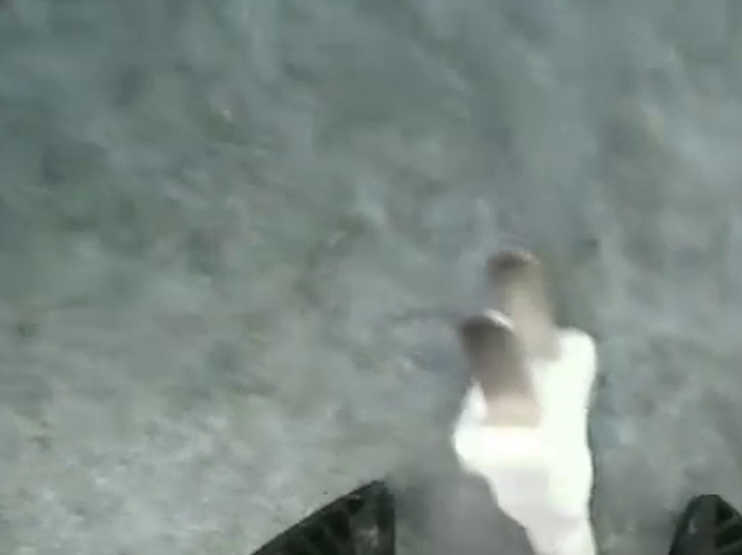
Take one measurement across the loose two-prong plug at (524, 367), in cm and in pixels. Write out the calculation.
Actual size ≈ 4.0 cm
Opposite edges: (522, 253), (527, 537)
Size in pixels = sqrt((527 - 522)^2 + (537 - 253)^2) = 284 px
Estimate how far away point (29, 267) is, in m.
0.104
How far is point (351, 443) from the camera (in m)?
0.116
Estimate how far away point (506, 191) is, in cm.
10.2
